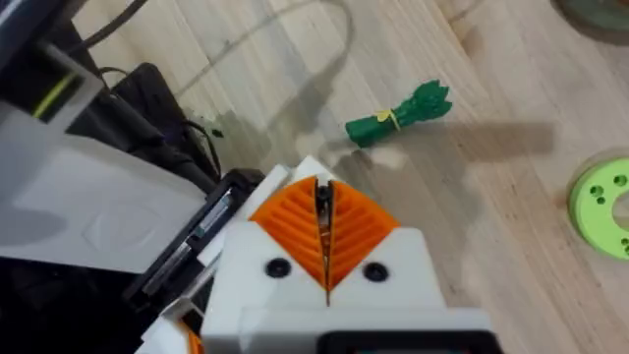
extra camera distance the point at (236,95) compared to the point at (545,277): 0.058m
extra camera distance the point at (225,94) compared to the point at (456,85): 0.059m
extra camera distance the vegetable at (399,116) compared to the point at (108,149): 0.177m
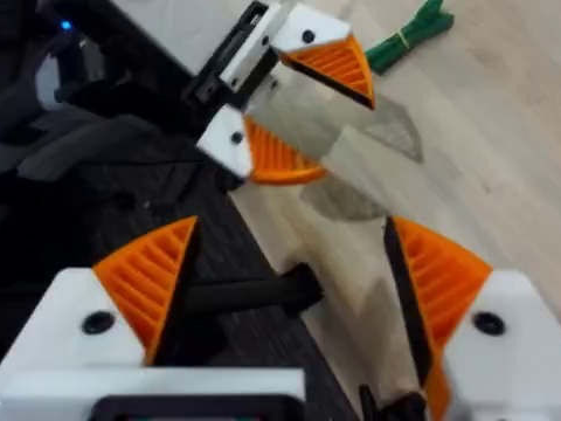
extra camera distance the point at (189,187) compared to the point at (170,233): 1.360m
